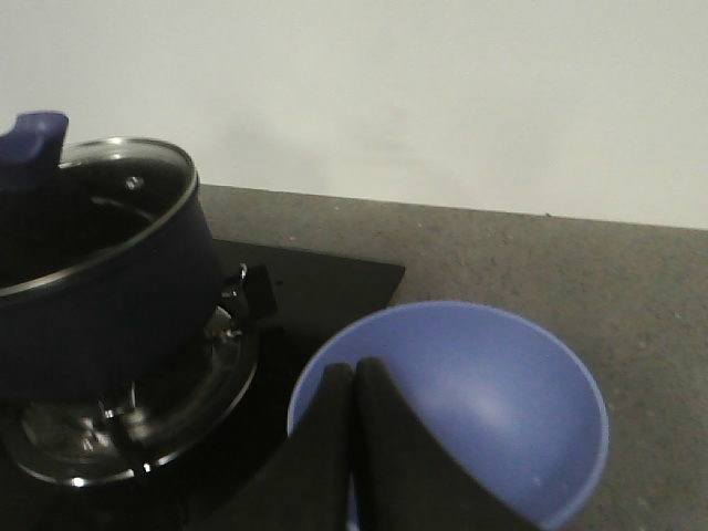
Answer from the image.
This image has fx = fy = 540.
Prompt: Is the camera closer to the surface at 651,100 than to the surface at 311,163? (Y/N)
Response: Y

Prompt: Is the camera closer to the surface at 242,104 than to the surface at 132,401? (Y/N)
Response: N

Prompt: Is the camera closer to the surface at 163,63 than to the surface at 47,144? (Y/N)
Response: N

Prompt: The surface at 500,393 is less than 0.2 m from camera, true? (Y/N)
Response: N

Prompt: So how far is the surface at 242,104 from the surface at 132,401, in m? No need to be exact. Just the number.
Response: 0.34

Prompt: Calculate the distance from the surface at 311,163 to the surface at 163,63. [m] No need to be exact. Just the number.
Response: 0.18

